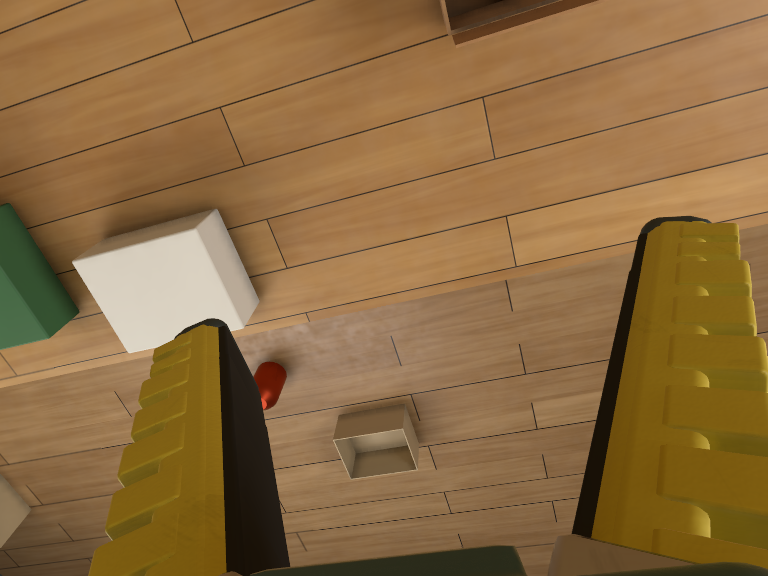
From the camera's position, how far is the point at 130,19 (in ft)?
2.34

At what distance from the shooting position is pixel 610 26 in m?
0.67

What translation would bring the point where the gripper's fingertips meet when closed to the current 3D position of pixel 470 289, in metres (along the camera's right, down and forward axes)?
(0.287, -0.003, 1.647)

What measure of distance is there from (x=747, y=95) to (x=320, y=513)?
229.2cm

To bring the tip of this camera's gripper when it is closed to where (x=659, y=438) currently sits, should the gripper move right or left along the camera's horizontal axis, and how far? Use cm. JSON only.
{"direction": "right", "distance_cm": 2.4}

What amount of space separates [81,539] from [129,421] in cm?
95.4

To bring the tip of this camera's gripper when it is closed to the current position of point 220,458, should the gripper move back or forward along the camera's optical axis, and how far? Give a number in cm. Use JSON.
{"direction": "back", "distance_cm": 4.8}

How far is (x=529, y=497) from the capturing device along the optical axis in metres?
2.24

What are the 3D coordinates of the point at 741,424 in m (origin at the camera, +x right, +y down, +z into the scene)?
(0.045, 0.017, 0.065)

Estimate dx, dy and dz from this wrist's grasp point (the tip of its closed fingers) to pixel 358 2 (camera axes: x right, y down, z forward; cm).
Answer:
(-4.5, -38.3, 54.0)

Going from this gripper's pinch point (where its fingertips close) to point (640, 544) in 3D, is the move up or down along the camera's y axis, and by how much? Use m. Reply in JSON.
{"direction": "down", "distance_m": 0.020}

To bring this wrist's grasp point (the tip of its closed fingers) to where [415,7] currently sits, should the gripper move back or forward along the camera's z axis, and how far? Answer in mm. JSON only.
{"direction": "forward", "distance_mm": 537}

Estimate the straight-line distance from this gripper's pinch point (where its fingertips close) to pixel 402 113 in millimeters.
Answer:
654

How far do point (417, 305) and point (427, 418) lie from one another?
52.5 cm

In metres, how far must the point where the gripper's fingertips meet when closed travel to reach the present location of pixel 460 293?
1.68

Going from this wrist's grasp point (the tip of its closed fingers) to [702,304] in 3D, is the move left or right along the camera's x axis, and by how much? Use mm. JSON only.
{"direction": "right", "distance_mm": 42}

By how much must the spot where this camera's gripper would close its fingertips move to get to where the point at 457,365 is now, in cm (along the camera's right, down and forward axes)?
(26.4, 28.3, 180.3)

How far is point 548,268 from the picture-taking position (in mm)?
836

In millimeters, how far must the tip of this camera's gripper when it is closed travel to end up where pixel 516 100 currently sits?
662

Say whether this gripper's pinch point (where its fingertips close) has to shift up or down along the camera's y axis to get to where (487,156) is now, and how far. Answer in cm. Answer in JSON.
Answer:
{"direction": "up", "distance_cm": 20.1}
